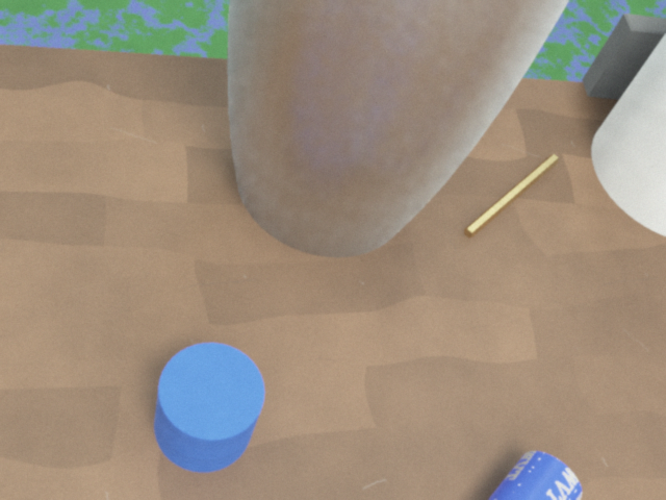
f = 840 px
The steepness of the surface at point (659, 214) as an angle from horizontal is 90°.
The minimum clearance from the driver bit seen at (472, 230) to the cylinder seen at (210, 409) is 11.2 cm.
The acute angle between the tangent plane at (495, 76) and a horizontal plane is 88°.
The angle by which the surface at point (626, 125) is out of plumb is 0°.
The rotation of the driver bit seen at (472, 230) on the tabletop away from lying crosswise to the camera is 47°.
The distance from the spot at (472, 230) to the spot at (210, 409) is 13.4 cm.
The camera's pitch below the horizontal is 53°.
